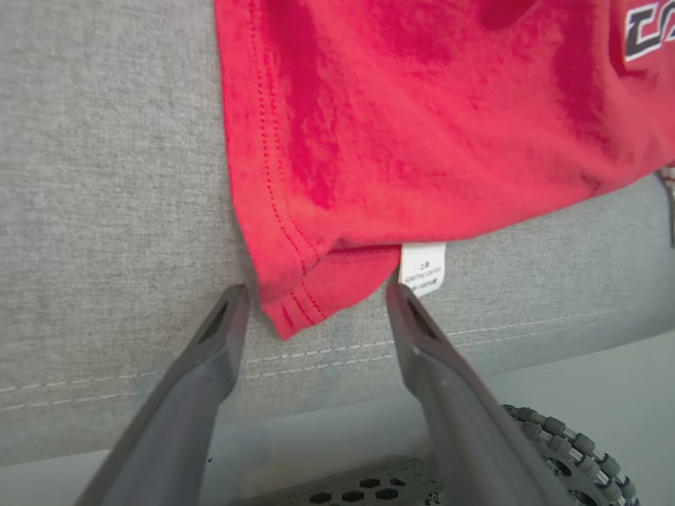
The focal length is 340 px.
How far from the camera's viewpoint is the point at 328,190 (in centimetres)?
11.9

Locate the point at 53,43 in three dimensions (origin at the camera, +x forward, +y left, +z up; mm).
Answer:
(98, 85, 63)

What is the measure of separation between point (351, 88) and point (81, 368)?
0.414ft

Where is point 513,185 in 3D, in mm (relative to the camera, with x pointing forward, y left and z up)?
(151, -76, 29)

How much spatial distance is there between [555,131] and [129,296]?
0.187 meters

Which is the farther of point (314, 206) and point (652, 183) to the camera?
point (652, 183)

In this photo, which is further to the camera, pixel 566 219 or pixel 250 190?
pixel 566 219

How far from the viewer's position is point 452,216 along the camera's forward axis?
13.8cm

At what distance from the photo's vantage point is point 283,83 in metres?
0.114

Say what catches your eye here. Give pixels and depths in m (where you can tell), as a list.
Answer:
- wheel (573,450)
- white care label (423,266): 0.147 m

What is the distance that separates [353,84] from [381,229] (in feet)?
0.161

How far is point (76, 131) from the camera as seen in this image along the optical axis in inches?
3.90

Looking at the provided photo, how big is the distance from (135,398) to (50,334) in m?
0.034

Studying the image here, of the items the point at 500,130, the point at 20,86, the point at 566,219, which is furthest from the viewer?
the point at 566,219

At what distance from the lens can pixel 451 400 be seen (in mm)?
67

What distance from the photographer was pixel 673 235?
9.30 inches

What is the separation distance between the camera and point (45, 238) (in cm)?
9.6

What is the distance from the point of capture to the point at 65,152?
97 mm
